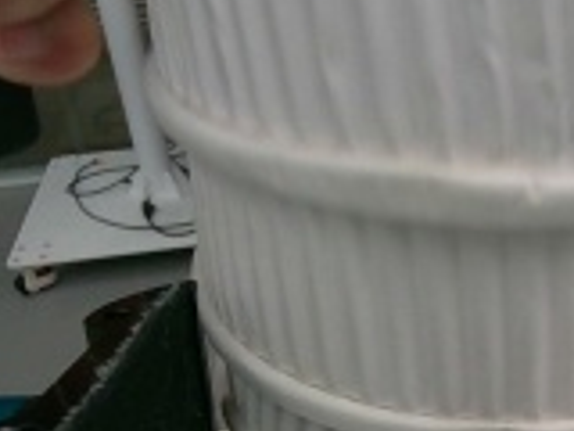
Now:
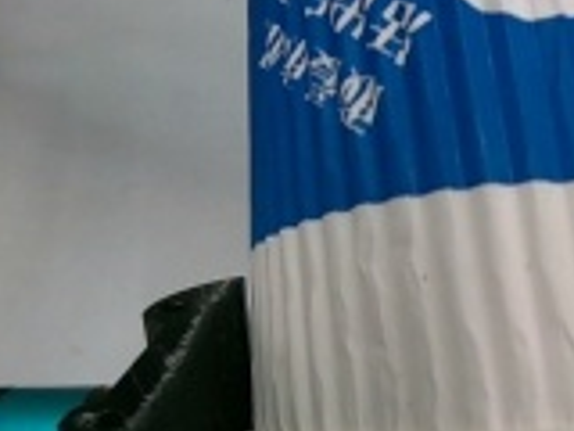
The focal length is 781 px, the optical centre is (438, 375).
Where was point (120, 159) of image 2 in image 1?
out of view
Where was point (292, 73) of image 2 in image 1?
out of view
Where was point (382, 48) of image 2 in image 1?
out of view
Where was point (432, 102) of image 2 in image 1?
out of view
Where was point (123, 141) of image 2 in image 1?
out of view
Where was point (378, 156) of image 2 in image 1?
moved
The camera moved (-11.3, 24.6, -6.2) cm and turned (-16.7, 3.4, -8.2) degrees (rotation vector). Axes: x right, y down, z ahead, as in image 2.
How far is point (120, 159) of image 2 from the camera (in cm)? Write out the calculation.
Same point in image 1: out of view, so can't triangulate
Depth ≈ 29.8 cm
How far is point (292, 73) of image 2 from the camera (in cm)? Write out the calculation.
Same point in image 1: out of view, so can't triangulate
Depth ≈ 8.7 cm
